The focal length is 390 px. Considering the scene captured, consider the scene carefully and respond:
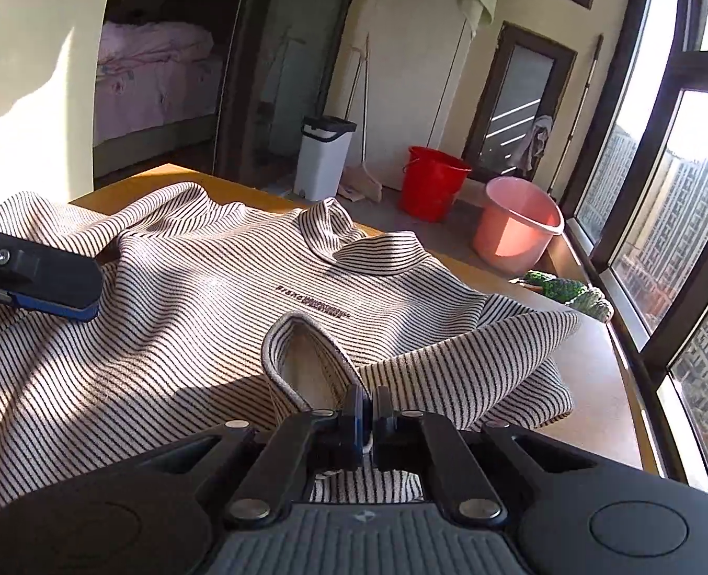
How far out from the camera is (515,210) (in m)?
1.807

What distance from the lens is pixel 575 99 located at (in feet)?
5.528

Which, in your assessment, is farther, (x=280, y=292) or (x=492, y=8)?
(x=492, y=8)

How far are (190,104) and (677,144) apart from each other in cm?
225.1

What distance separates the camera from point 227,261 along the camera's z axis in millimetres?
286

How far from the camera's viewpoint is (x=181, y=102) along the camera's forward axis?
5.651 feet

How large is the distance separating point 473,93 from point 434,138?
34.8cm

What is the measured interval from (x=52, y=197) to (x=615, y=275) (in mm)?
1800

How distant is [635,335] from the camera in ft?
3.122

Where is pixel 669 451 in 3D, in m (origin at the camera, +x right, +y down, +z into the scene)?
(0.711, 0.362, 0.604)

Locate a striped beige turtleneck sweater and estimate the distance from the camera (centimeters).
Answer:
(235,288), 26.1 centimeters

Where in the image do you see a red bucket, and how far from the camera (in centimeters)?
(434,178), 183.0 centimeters

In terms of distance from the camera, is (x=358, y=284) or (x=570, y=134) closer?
(x=358, y=284)

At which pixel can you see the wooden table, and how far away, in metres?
(601, 382), 0.286 metres

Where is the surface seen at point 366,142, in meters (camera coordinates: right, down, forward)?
(0.066, -0.797, 2.042)

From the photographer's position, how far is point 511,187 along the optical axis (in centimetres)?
181.0

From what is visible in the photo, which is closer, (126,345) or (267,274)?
(126,345)

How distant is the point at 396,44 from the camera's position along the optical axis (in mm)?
1789

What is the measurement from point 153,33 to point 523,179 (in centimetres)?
189.9

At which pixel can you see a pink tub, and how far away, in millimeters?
(517, 220), 1501 millimeters

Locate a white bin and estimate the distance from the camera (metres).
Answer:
(324, 157), 1.707 metres

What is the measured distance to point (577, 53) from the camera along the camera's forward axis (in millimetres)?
1568
